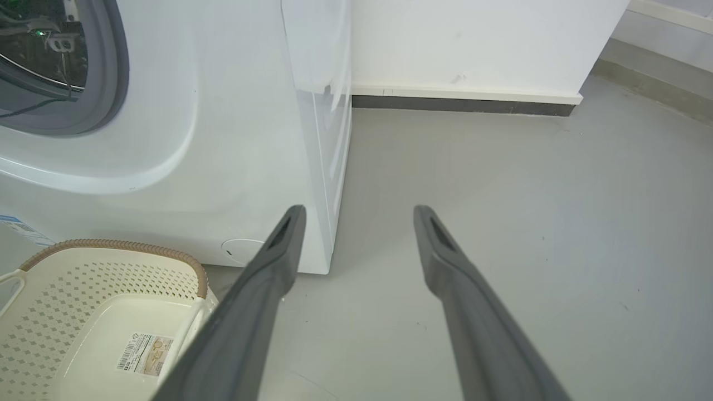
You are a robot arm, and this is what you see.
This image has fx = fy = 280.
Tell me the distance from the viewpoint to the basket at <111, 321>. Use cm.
46.6

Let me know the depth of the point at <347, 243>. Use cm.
57.3

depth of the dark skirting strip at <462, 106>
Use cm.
86.0

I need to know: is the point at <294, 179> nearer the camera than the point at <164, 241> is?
yes

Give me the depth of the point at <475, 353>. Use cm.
6.1

